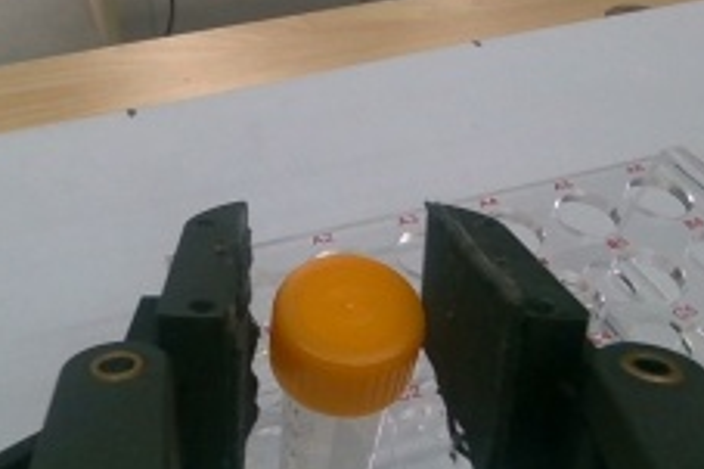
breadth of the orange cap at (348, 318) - 1.8 cm
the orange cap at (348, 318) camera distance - 7.9 cm
